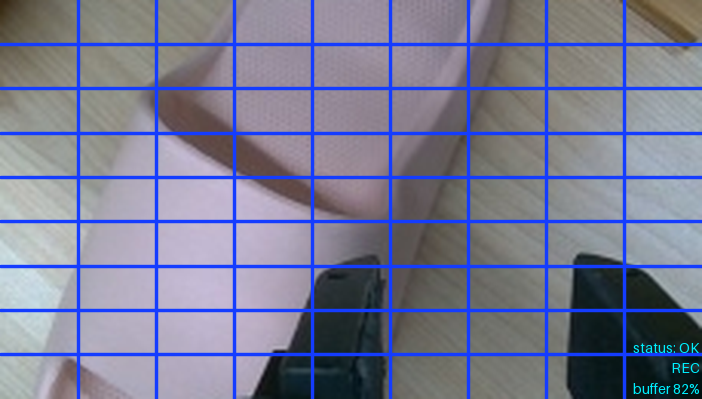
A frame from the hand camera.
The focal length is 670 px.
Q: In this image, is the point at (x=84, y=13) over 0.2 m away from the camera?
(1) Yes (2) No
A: 1
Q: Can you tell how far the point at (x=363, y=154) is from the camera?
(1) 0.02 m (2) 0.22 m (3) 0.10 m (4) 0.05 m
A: 2
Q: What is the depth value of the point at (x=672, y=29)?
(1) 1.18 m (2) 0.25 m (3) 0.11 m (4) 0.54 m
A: 2
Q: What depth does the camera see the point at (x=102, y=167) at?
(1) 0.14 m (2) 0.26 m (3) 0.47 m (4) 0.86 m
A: 2
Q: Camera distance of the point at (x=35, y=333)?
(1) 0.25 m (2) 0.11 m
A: 1
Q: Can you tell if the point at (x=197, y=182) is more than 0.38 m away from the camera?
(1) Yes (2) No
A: 2
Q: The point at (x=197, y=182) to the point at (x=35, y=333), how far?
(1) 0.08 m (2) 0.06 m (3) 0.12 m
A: 3
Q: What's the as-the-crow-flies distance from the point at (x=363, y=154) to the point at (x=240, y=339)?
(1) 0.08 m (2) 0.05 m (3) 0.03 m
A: 1
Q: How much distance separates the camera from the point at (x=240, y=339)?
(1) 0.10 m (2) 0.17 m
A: 2
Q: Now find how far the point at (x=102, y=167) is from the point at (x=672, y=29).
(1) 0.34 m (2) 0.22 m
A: 2
